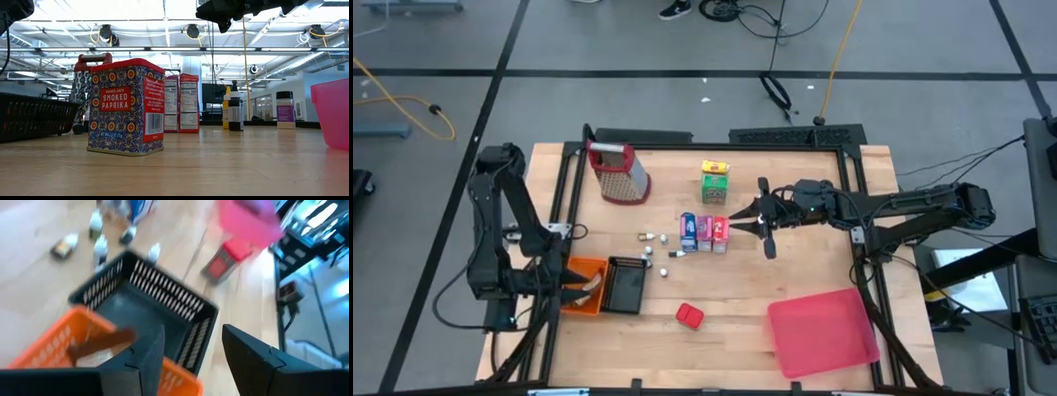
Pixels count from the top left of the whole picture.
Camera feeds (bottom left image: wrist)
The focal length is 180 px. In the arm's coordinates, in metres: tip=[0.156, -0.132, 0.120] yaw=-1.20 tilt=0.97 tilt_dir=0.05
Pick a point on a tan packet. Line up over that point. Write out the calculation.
Tan packet: at (101, 342)
Spot straight below the gripper: (138, 368)
Offset right in the picture ≈ -0.049 m
Offset up in the picture ≈ 0.010 m
Picture right, in the arm's axes = (cos(yaw), sin(yaw)) = (cos(-1.20), sin(-1.20)) = (0.362, -0.932)
Picture up, in the arm's axes = (-sin(yaw), cos(yaw)) = (0.932, 0.362)
Move = offset right × picture right + offset up × picture up = -0.049 × (0.362, -0.932) + 0.010 × (0.932, 0.362) = (-0.008, 0.049) m
Goal = tip + move = (0.156, -0.132) + (-0.008, 0.049) = (0.148, -0.083) m
Distance to move = √((-0.008)² + 0.049²) = 0.050 m
Lined up before the move (within 0.02 m)? 0.050 ≥ 0.02, so no
